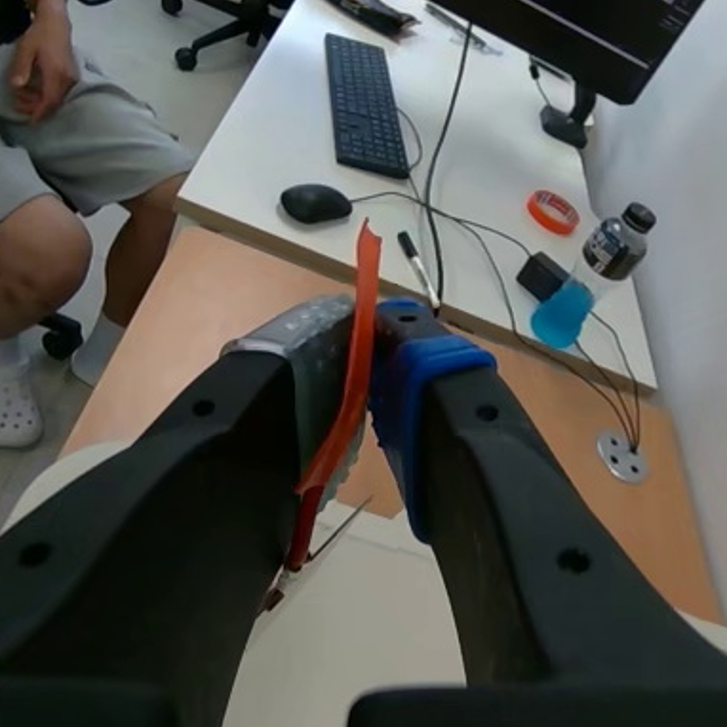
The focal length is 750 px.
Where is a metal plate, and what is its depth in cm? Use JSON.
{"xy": [628, 467], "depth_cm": 91.5}
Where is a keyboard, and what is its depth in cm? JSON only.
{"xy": [366, 132], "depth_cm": 114.3}
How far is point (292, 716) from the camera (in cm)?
35.7
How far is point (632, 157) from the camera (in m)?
1.39
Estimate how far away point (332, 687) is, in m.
0.37
